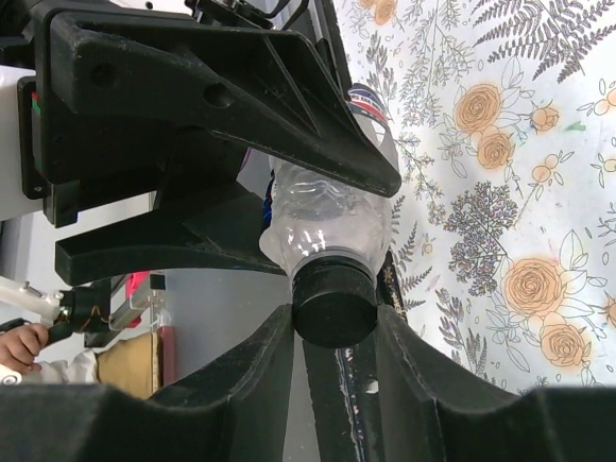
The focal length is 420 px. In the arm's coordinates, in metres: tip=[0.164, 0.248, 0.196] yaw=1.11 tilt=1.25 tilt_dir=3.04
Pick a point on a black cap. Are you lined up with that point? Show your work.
Black cap: at (334, 289)
Spot straight below the gripper: (336, 313)
Offset right in the picture ~ 0.010 m
Offset up in the picture ~ 0.006 m
Picture right, in the arm's axes = (cos(yaw), sin(yaw)) = (cos(1.11), sin(1.11)) = (0.445, 0.896)
Picture up, in the arm's axes = (-sin(yaw), cos(yaw)) = (-0.896, 0.445)
Move = offset right * picture right + offset up * picture up = 0.010 * (0.445, 0.896) + 0.006 * (-0.896, 0.445) = (-0.001, 0.012) m
Goal = tip + move = (0.164, 0.248) + (-0.001, 0.012) = (0.163, 0.260) m
Distance to move = sqrt((-0.001)**2 + 0.012**2) = 0.012 m
Lined up (within 0.02 m)? 0.012 < 0.02, so yes
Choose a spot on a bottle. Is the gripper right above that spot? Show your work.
Bottle: at (326, 234)
Spot straight below the gripper: (336, 313)
Offset right in the picture ~ -0.003 m
Offset up in the picture ~ 0.030 m
Picture right, in the arm's axes = (cos(yaw), sin(yaw)) = (cos(1.11), sin(1.11)) = (0.445, 0.896)
Picture up, in the arm's axes = (-sin(yaw), cos(yaw)) = (-0.896, 0.445)
Move = offset right * picture right + offset up * picture up = -0.003 * (0.445, 0.896) + 0.030 * (-0.896, 0.445) = (-0.028, 0.011) m
Goal = tip + move = (0.164, 0.248) + (-0.028, 0.011) = (0.136, 0.259) m
Distance to move = sqrt((-0.028)**2 + 0.011**2) = 0.030 m
Lined up (within 0.02 m)? 0.030 >= 0.02, so no
